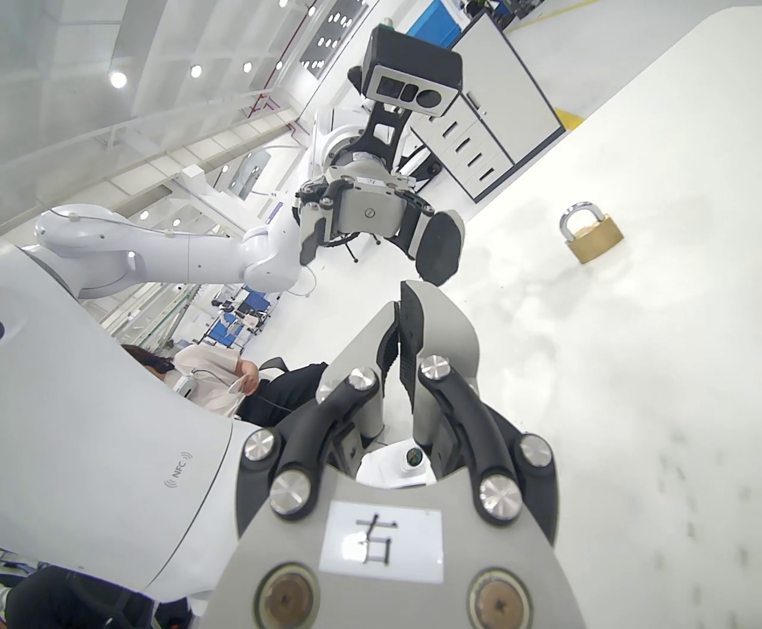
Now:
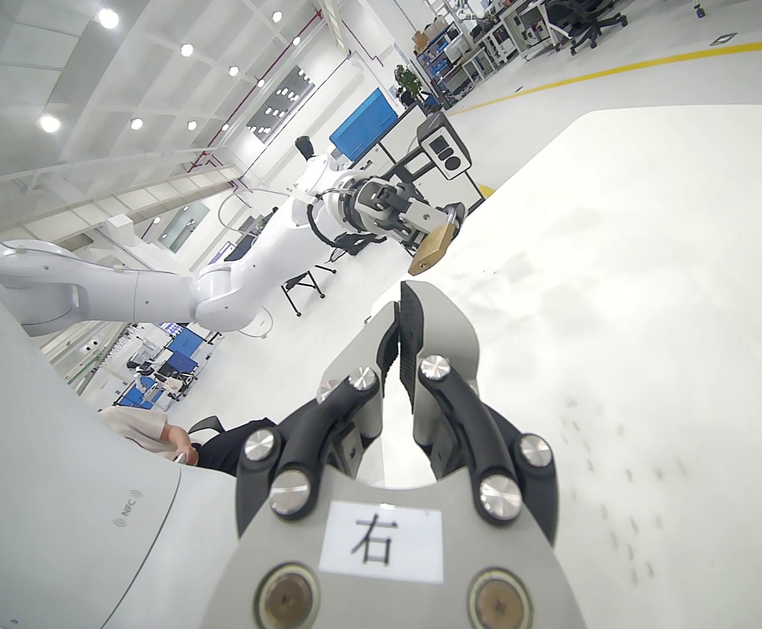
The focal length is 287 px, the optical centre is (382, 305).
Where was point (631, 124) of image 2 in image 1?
out of view
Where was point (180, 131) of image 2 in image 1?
[236, 75]
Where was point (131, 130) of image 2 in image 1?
[192, 78]
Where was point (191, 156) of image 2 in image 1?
[250, 101]
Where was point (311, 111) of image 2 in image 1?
[364, 36]
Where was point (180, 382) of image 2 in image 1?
[256, 319]
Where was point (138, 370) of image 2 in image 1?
[221, 308]
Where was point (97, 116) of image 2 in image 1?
[158, 67]
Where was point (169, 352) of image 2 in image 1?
[246, 292]
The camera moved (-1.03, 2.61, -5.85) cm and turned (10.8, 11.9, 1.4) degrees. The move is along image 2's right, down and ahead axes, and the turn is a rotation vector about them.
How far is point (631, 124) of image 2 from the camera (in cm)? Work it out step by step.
Match in image 1: out of view, so can't triangulate
Estimated depth ≈ 39.6 cm
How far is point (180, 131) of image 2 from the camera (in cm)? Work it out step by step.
Match in image 1: (236, 75)
Lens distortion: too large to triangulate
Estimated depth ≈ 455.5 cm
